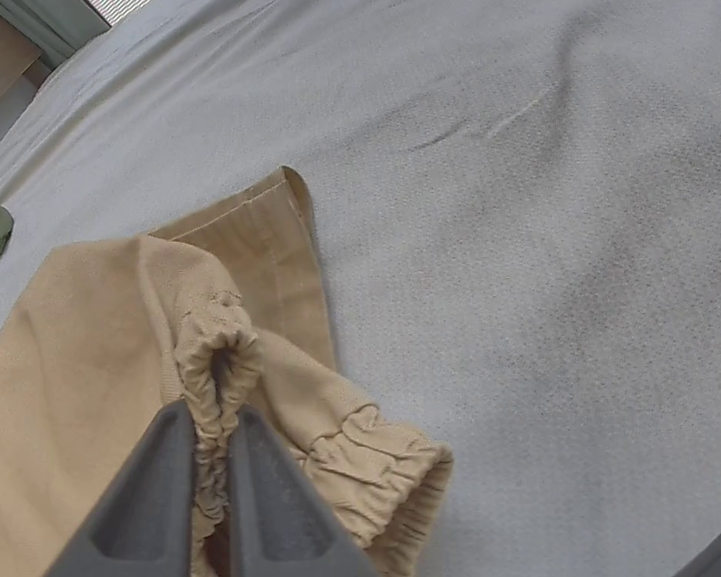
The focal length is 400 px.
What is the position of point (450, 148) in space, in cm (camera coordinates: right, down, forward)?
(4.2, -5.9, 17.5)

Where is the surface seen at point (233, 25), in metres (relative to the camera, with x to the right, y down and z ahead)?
(-0.123, -0.285, 0.363)

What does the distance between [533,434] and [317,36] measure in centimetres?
29.0

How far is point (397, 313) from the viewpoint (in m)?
0.15

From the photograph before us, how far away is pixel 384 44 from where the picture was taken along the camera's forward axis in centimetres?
23.3

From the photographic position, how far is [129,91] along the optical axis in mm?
400

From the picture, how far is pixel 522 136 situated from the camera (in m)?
0.16

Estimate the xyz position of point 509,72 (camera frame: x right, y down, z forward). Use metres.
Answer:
(0.077, -0.097, 0.180)

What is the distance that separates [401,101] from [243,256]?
0.12 m

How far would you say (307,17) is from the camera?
0.30 meters

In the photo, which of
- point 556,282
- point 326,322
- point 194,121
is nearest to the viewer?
point 556,282

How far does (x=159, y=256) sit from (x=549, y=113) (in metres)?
0.17

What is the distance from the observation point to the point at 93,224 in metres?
0.28

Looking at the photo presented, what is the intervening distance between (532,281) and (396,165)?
8.1 cm

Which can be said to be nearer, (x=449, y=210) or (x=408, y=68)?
(x=449, y=210)

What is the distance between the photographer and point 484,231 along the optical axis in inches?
6.00

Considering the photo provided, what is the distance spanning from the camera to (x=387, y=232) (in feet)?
0.56

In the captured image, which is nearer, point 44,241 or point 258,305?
point 258,305

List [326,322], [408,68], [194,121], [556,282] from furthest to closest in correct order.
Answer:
[194,121] > [408,68] > [326,322] > [556,282]

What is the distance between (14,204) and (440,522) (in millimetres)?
596

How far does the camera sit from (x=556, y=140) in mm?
155

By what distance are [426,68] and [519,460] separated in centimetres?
18.7

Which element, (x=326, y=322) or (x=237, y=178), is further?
(x=237, y=178)
